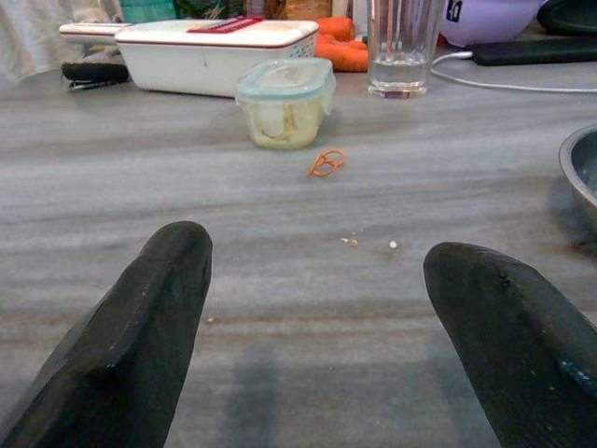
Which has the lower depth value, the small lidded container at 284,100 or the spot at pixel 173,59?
The small lidded container at 284,100.
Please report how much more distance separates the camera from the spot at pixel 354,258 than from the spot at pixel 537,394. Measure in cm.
11.3 centimeters.
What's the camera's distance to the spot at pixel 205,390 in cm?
12.6 centimeters.
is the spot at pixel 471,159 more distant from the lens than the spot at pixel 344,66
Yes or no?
No.
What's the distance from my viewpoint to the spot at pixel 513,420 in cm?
6.8 centimeters.
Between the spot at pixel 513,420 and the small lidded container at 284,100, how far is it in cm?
22.0 centimeters.
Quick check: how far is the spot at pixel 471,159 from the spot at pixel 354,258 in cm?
12.6 centimeters.
